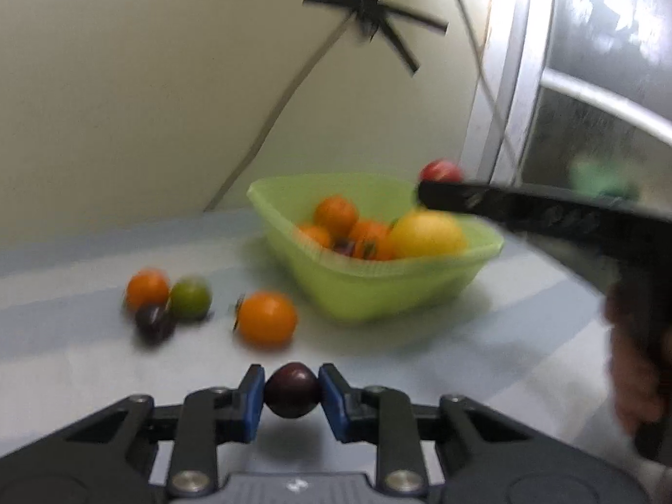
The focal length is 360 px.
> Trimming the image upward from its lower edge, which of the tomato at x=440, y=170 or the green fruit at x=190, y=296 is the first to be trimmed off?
The green fruit.
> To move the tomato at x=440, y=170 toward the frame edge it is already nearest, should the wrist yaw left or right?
Left.
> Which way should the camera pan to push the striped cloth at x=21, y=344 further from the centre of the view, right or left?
Right.
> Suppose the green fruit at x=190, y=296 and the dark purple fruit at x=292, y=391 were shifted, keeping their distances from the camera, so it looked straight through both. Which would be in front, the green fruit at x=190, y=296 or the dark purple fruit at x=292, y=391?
The dark purple fruit.
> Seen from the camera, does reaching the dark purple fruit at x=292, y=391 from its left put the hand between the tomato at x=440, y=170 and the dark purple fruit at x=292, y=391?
No.
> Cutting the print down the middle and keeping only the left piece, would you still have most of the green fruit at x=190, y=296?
Yes.
